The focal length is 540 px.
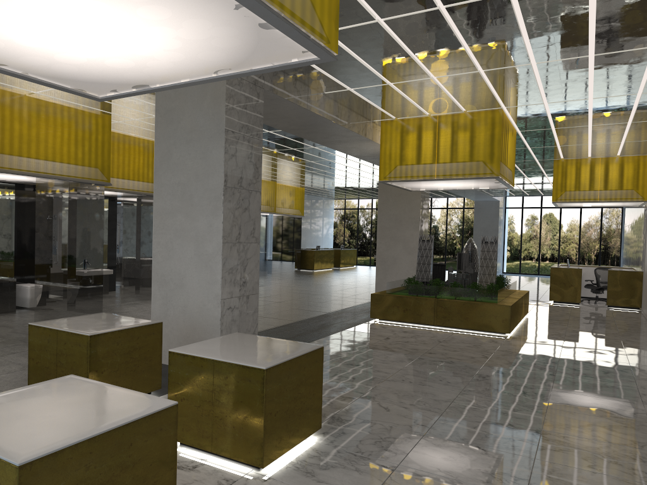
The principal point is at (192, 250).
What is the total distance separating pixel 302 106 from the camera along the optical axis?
1192 cm

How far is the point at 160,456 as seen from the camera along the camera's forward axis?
421 cm

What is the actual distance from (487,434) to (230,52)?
5.86 m

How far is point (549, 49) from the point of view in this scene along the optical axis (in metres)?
9.46

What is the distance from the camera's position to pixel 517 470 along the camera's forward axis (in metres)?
5.94

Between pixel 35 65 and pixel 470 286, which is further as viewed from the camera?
pixel 470 286

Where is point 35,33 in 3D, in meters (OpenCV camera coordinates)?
(-1.29, -1.80, 4.47)

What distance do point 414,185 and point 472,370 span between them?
298 inches

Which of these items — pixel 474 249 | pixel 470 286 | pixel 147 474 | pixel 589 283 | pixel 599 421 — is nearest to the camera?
pixel 147 474

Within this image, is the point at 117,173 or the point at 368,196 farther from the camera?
the point at 368,196

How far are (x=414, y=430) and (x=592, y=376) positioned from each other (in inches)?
219

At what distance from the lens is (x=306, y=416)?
21.1ft

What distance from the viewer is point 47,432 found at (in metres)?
3.65

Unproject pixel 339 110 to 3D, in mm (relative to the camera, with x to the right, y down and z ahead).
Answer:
(3744, -3565, 13672)

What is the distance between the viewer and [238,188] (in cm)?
991

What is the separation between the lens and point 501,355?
38.8 feet

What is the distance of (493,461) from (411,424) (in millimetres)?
1252

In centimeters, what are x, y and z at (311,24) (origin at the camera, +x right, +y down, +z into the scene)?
(99, -186, 443)

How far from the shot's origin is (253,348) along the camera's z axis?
650cm

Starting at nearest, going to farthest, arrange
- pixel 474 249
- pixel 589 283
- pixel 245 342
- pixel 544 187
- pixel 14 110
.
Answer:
pixel 245 342
pixel 14 110
pixel 474 249
pixel 589 283
pixel 544 187

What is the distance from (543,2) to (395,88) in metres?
4.68

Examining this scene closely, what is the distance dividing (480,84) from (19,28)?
1073cm
